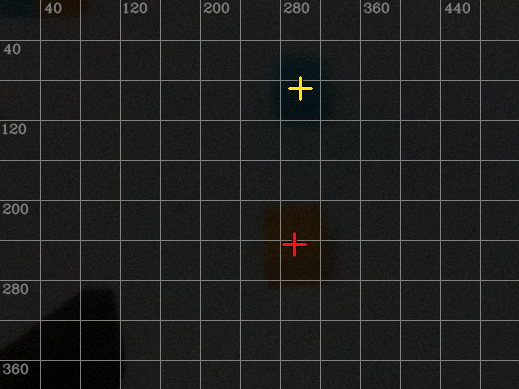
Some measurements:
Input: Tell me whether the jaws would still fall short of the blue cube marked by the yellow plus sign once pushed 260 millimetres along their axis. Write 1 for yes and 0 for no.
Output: 1
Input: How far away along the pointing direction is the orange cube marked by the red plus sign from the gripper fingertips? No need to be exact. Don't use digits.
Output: two hundred sixteen millimetres
